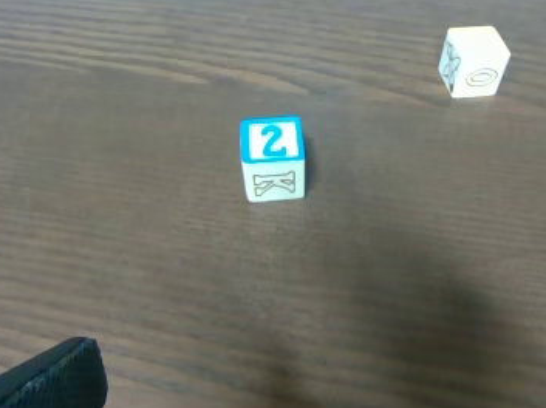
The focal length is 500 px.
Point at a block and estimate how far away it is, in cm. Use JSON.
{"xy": [475, 56], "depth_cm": 29.0}
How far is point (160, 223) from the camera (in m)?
0.247
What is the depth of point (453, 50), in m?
0.298
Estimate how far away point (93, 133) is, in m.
0.281
